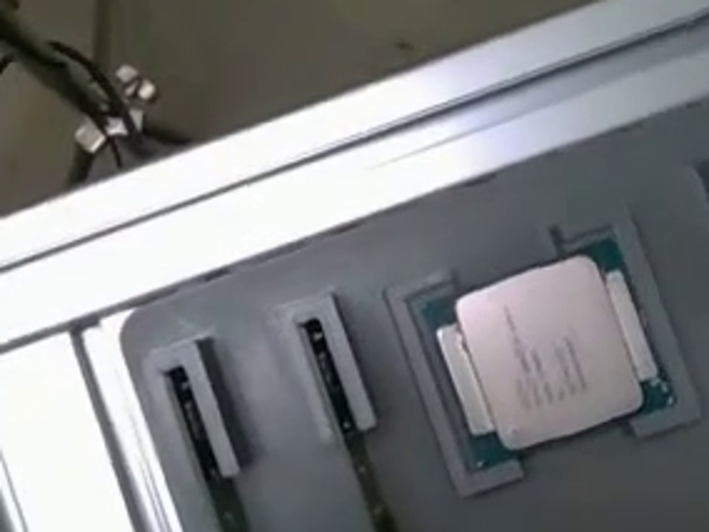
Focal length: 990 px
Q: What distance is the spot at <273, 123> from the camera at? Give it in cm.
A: 27.8 cm
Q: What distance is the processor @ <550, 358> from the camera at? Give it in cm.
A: 25.3 cm
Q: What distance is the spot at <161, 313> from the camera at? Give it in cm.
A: 26.7 cm
